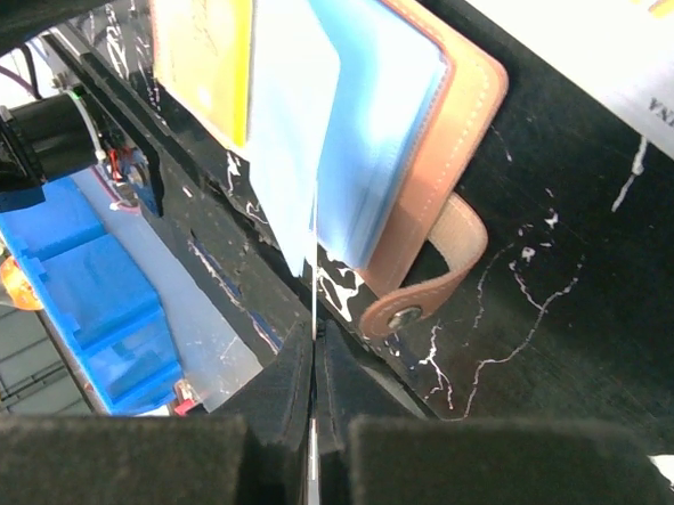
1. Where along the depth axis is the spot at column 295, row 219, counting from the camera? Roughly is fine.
168 millimetres
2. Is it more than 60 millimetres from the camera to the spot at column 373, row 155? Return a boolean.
true
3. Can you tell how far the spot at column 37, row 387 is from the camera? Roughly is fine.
2131 millimetres
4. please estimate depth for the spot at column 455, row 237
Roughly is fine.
148 millimetres
